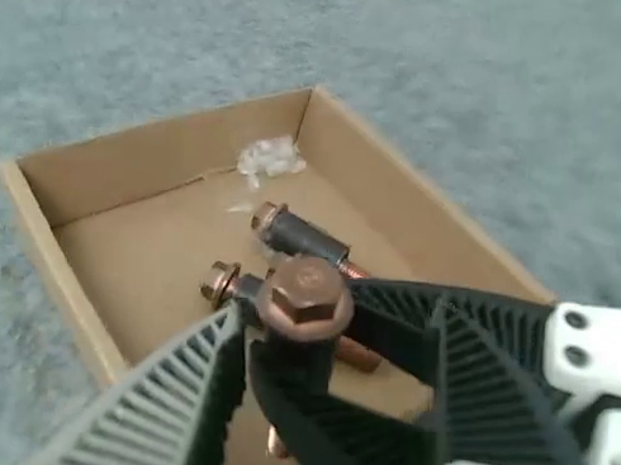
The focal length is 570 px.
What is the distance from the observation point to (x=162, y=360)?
0.103 metres

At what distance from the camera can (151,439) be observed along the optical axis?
0.087 m

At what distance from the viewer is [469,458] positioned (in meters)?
0.082

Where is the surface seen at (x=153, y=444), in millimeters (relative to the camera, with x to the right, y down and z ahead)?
(-23, 31, 86)

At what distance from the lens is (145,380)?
0.321 feet

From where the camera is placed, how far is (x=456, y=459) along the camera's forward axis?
0.267 ft

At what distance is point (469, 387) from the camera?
9.8cm

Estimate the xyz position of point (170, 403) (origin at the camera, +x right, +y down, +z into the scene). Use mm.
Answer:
(-23, 28, 94)

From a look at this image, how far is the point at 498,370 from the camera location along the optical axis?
0.333 ft

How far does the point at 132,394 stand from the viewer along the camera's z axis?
9.4cm

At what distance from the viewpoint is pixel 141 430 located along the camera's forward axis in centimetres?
8.8
